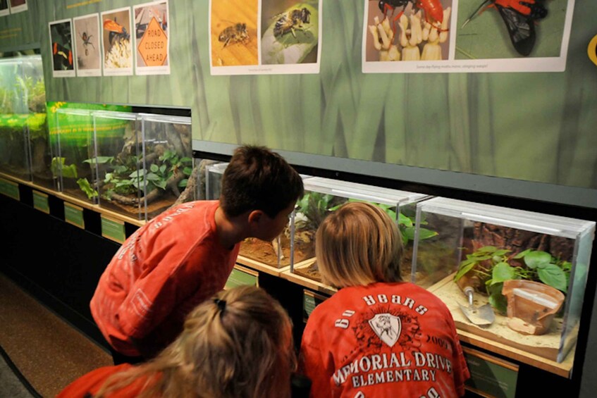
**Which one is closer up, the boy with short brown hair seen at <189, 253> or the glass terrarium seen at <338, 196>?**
Comparing how far the boy with short brown hair seen at <189, 253> and the glass terrarium seen at <338, 196> are from the camera, the nearer is the boy with short brown hair.

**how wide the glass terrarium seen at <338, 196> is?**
The glass terrarium seen at <338, 196> measures 0.41 m across.

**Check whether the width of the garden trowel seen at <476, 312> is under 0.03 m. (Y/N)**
N.

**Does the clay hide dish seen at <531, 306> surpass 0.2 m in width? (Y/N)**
N.

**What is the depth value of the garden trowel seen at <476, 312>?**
The garden trowel seen at <476, 312> has a depth from the camera of 1.81 m.

